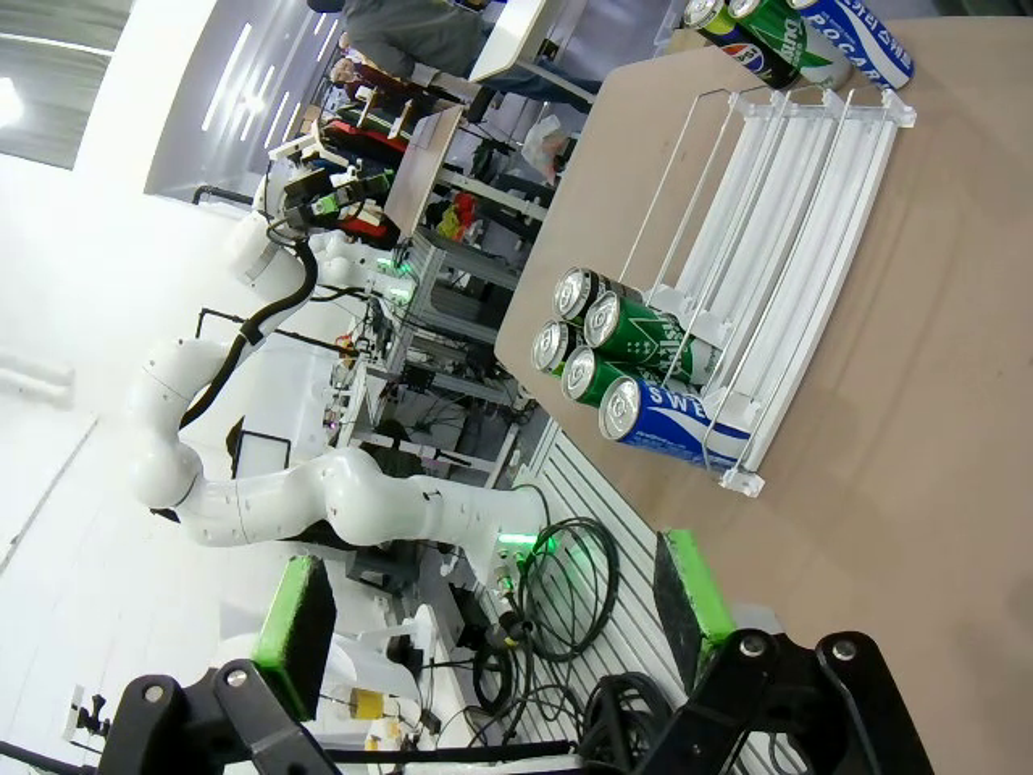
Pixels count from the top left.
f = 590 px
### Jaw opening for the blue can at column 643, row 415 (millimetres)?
It's about 49 mm across.

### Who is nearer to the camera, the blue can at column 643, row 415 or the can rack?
Pretty sure it's the blue can.

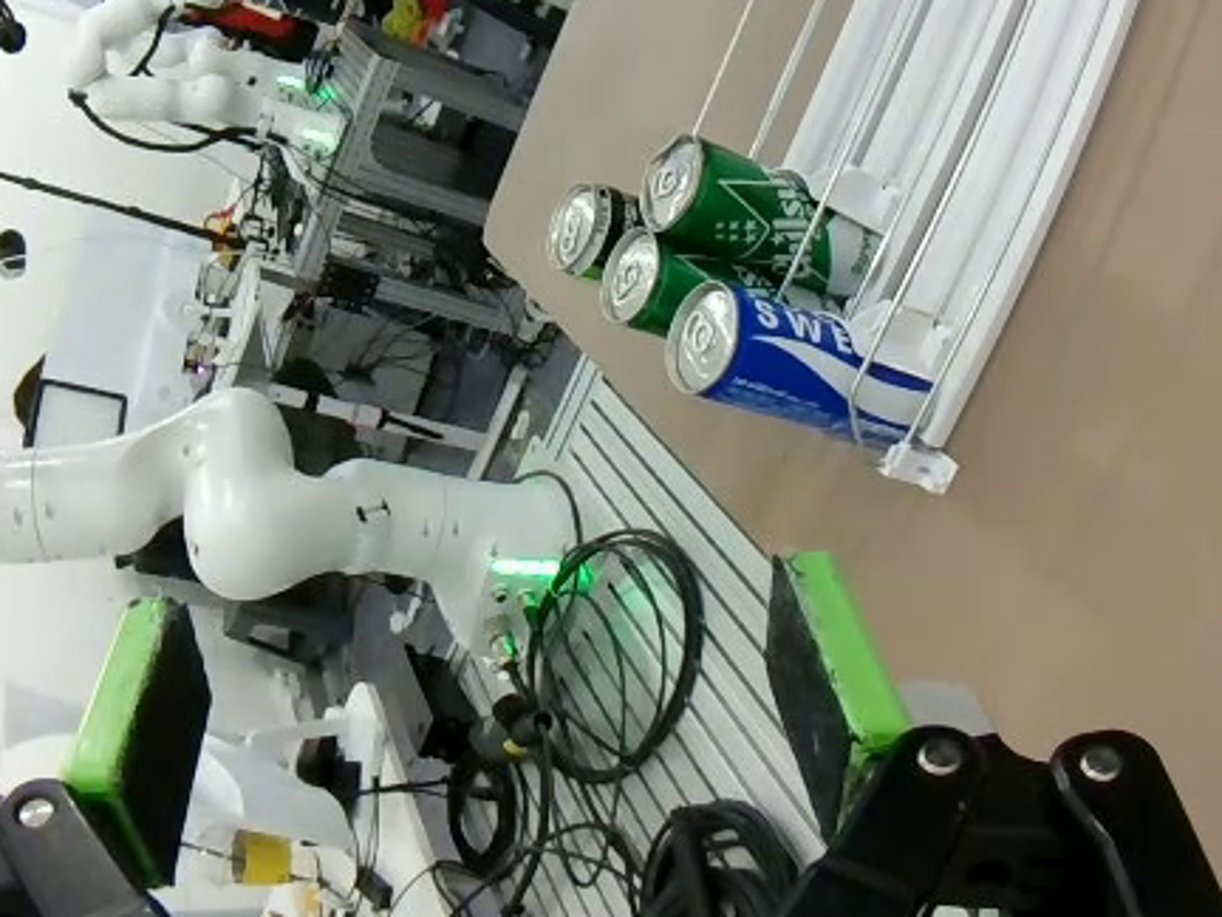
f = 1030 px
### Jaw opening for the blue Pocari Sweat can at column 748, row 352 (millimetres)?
It's about 50 mm across.

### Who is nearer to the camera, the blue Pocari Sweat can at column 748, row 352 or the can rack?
Pretty sure it's the blue Pocari Sweat can.

